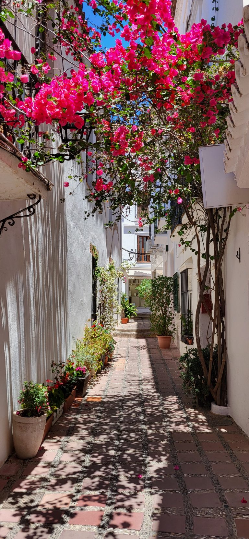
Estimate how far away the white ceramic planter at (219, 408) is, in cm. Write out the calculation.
Endpoints: (210, 407), (230, 412)
True span ≈ 27.8 cm
Span in pixels = √((230 − 210)² + (412 − 407)²) = 21 px
Focal length ≈ 390 px
Depth = focal length × true span ÷ span in pixels = 390 × 27.8 ÷ 21 = 516.3 cm
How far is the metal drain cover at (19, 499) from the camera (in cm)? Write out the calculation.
Endpoints: (0, 506), (44, 493)
True span ≈ 37.0 cm
Span in pixels = √((44 − 0)² + (506 − 493)²) = 46 px
Depth = focal length × true span ÷ span in pixels = 390 × 37.0 ÷ 46 = 313.7 cm
